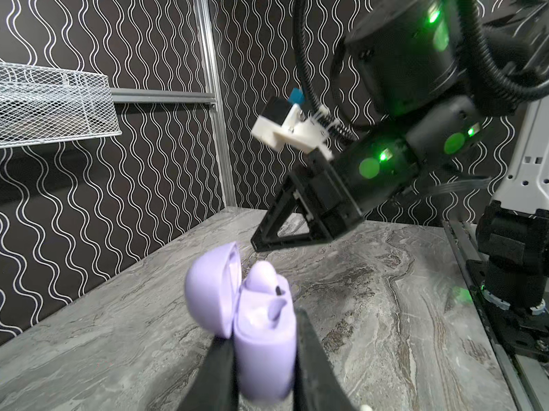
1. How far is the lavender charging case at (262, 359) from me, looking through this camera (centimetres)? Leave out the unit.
6.9
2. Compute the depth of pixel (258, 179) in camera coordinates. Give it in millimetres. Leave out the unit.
887
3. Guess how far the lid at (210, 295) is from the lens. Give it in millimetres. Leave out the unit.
72
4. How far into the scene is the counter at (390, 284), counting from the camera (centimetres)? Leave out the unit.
44.8
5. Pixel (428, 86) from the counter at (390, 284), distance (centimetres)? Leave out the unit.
38.3
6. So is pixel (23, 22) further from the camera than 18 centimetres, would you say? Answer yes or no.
Yes
